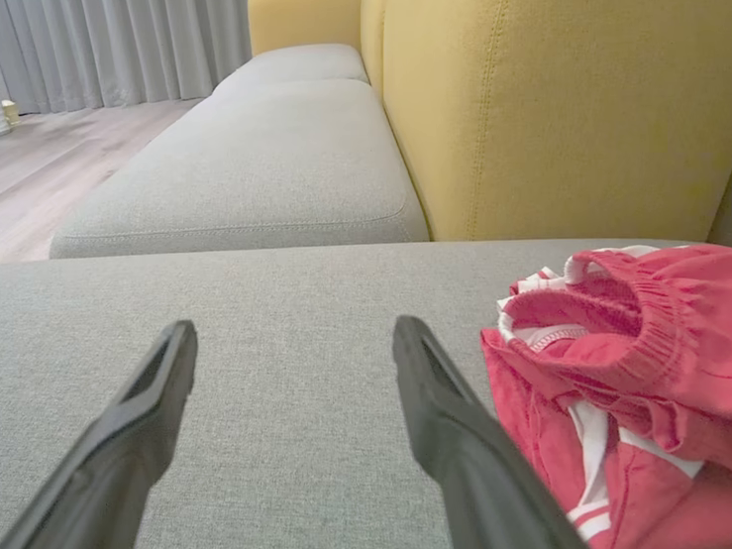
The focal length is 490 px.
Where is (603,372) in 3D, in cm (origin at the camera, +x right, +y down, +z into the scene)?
(10.1, 4.2, 22.5)

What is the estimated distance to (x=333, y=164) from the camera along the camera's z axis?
0.781 metres

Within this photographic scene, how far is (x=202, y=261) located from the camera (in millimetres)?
486

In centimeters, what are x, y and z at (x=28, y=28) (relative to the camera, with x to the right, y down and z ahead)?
(-247.9, -183.7, 328.8)

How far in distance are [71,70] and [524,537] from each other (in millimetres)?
4385

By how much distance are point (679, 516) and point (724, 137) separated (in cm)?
50.2

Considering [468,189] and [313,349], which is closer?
[313,349]

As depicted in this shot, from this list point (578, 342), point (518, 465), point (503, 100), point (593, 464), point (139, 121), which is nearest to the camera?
point (518, 465)

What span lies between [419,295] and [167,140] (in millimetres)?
805

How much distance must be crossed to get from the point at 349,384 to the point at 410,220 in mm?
427

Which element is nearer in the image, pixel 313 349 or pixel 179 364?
pixel 179 364

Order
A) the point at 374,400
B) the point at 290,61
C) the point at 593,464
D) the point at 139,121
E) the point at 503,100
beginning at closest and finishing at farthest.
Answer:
the point at 593,464
the point at 374,400
the point at 503,100
the point at 290,61
the point at 139,121

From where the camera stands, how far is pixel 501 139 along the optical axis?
571mm

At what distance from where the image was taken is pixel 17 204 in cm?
174.9

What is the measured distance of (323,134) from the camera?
93.0 cm

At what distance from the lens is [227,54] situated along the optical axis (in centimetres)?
354.2

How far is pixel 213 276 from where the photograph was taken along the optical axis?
43.8 centimetres

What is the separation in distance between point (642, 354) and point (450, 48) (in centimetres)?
51.7

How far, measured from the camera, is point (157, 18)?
3360 millimetres

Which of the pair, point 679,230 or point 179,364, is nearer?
point 179,364

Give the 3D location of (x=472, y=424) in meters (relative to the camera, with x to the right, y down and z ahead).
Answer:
(0.017, 0.024, 0.082)

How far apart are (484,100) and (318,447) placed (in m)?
0.439

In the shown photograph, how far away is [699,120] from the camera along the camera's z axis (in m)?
0.560
